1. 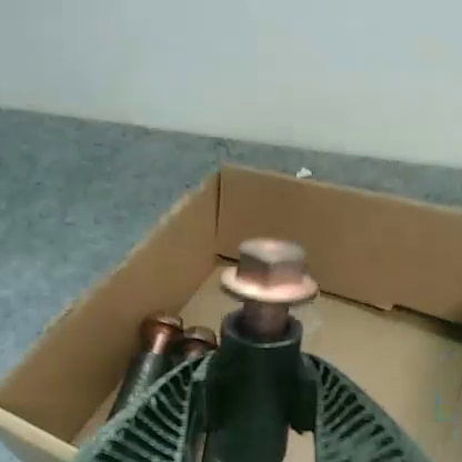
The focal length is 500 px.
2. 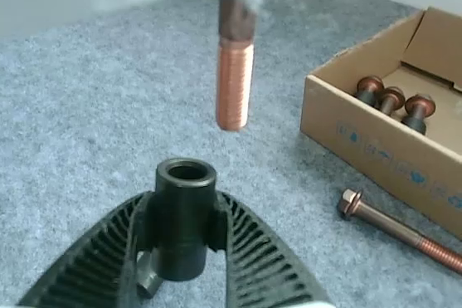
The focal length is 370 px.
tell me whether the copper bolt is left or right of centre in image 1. Left
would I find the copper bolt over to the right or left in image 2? Right
